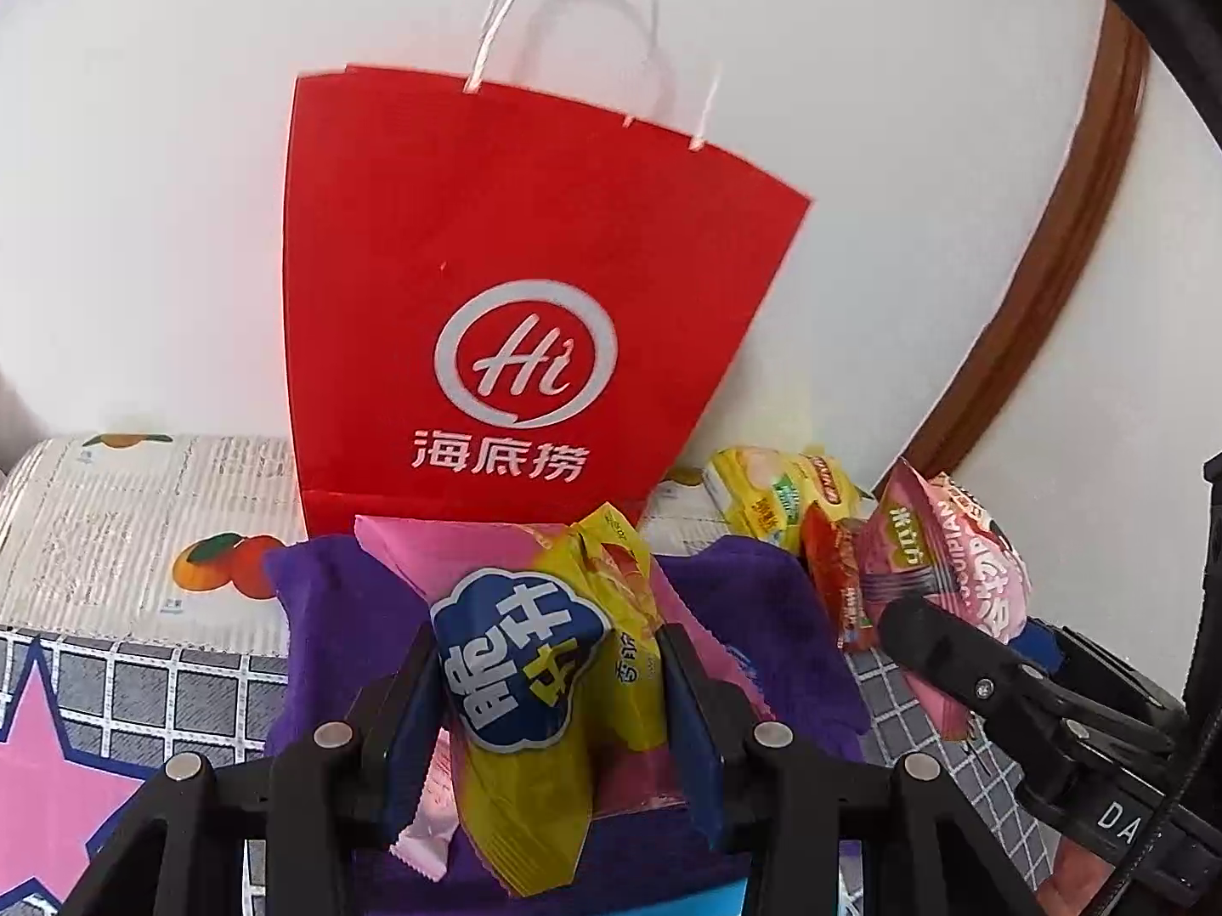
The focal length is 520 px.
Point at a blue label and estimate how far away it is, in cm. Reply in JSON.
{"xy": [515, 634], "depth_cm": 9.7}
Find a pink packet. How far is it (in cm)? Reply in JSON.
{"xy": [930, 542], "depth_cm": 10.8}
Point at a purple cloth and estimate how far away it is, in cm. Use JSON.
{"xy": [354, 619], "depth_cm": 26.5}
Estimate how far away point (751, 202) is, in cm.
19.2
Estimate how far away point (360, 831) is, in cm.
6.6
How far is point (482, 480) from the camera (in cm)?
29.7
